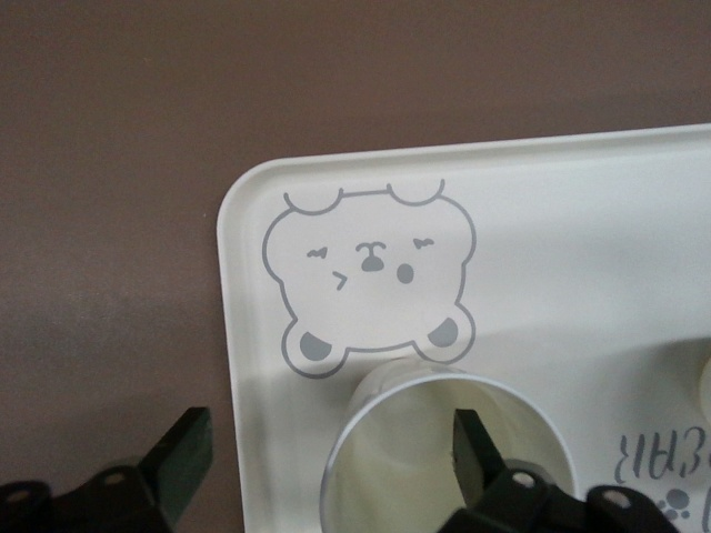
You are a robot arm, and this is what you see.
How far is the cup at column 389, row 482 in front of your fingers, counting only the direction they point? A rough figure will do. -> 4 cm
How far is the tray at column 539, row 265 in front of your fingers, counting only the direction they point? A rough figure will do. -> 5 cm
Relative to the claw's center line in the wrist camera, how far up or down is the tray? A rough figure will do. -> 6 cm up
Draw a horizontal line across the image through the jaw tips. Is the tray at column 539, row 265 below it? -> no
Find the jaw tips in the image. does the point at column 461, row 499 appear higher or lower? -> lower
